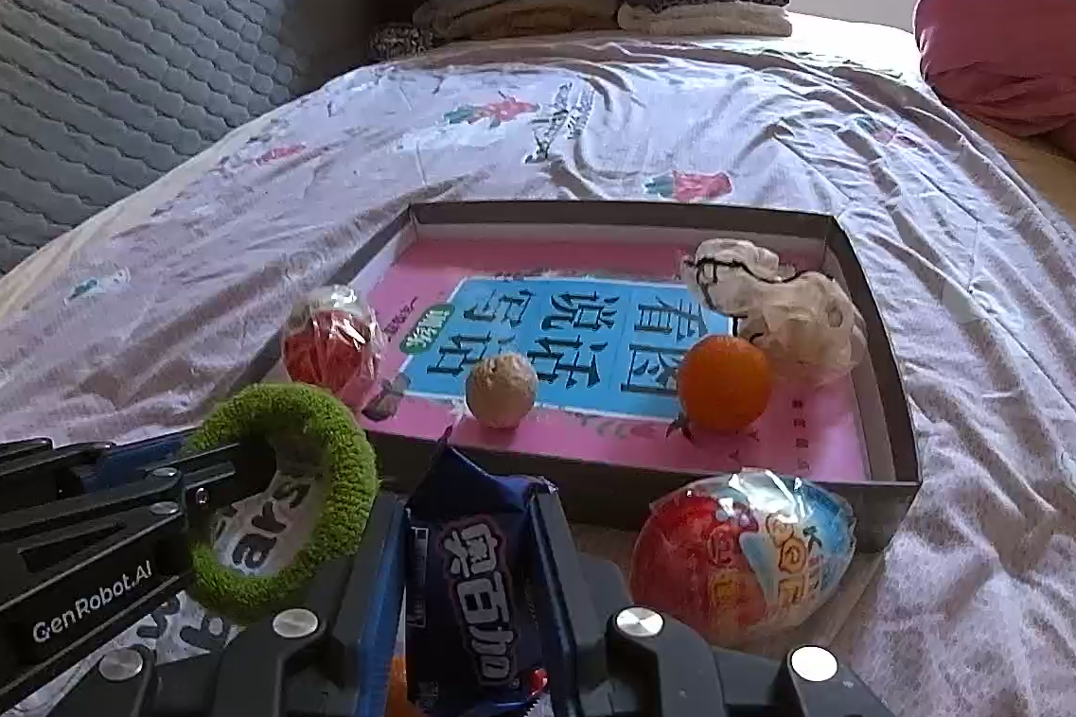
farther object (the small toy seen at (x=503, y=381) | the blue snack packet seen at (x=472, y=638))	The small toy
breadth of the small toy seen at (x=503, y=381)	30 mm
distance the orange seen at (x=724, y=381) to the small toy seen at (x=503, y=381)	90 mm
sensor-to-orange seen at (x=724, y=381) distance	213 mm
